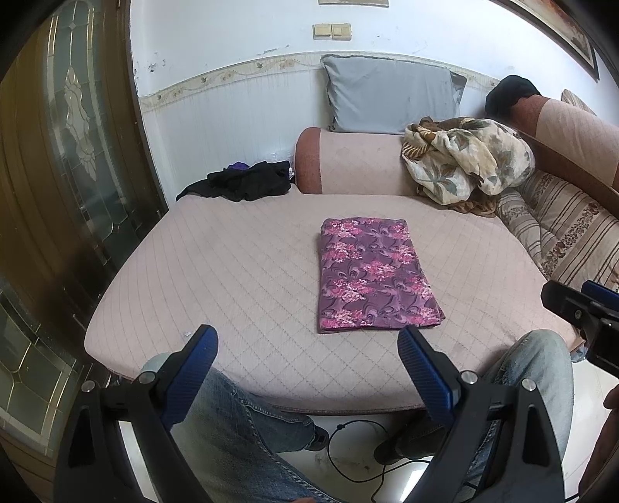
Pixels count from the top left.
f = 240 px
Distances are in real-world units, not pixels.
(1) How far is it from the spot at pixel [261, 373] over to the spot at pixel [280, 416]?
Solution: 11.1 cm.
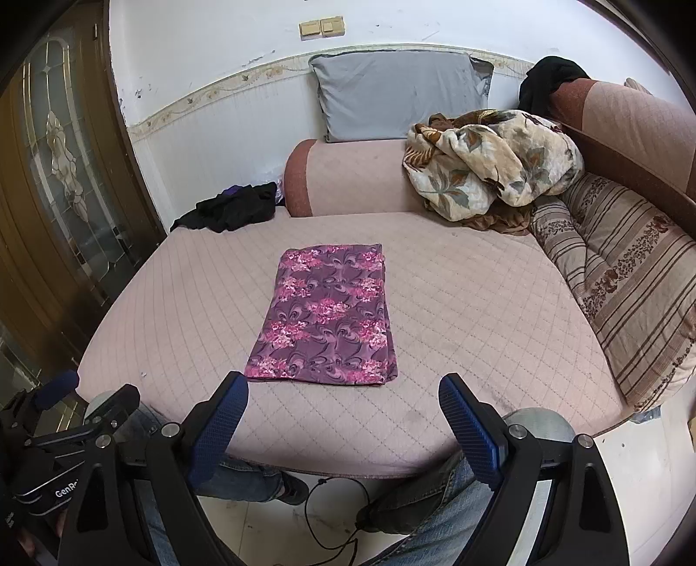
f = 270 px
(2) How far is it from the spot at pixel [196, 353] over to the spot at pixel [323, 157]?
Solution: 70.2 cm.
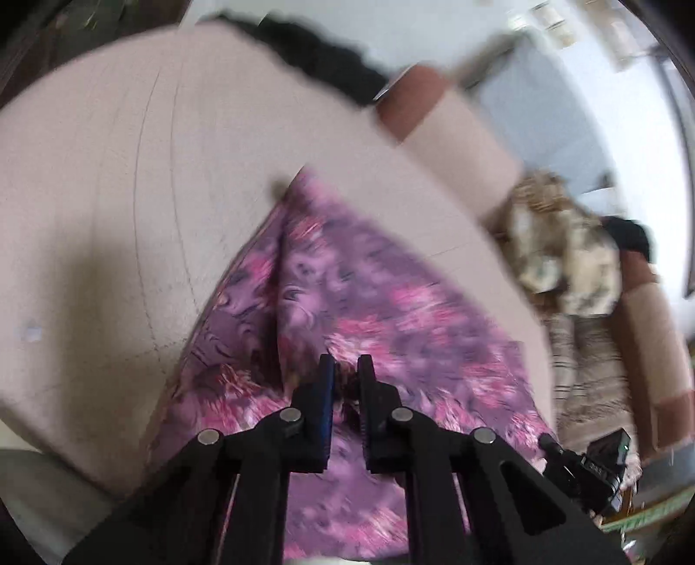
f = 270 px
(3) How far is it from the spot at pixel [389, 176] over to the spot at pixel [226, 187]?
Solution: 29.6 cm.
